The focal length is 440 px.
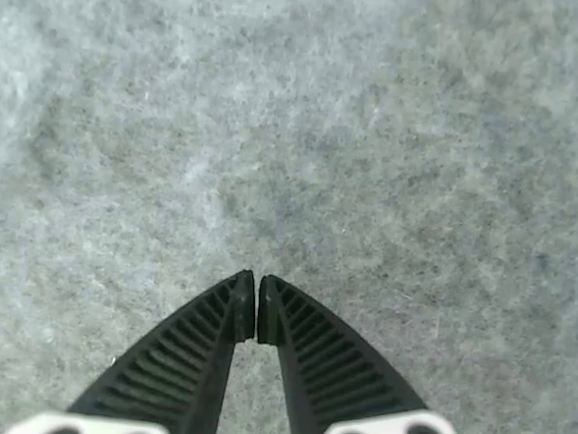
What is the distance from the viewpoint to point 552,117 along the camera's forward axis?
0.408ft

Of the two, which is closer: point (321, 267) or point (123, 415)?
point (123, 415)

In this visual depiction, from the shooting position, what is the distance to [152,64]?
120 millimetres

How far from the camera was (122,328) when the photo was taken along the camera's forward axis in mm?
134

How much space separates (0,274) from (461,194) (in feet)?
0.447

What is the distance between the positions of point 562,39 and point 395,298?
8.6cm

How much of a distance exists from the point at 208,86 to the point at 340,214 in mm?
51

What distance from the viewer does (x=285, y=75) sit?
12.1 centimetres

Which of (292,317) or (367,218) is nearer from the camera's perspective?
(292,317)

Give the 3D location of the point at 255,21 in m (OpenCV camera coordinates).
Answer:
(-0.009, -0.052, 0.119)

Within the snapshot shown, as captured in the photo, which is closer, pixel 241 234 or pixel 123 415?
pixel 123 415

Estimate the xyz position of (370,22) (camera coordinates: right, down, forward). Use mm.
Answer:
(22, -52, 119)

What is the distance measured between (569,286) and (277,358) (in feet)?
0.301

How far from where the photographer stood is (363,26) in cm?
11.9

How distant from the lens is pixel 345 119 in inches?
4.87

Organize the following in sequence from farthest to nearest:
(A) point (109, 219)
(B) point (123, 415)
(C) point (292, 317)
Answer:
(A) point (109, 219) > (C) point (292, 317) > (B) point (123, 415)

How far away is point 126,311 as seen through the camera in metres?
0.133

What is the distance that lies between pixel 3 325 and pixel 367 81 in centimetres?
12.8

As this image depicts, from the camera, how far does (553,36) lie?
0.121 meters

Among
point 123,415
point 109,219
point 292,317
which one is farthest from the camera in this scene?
point 109,219

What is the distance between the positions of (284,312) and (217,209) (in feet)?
0.123

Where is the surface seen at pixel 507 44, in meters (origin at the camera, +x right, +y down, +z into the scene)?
(0.060, -0.047, 0.121)

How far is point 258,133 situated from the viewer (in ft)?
0.407
